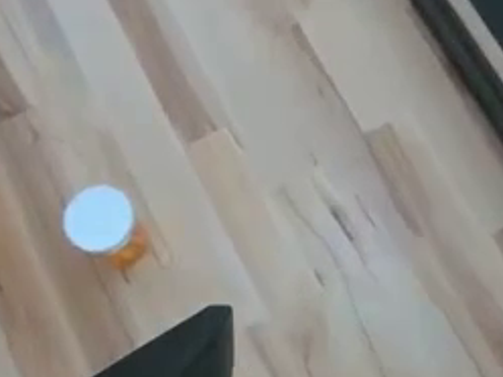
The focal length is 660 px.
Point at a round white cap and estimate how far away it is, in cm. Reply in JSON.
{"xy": [100, 209], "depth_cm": 43.0}
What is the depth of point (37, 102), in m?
0.518
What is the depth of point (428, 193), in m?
0.512
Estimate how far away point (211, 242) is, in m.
0.494
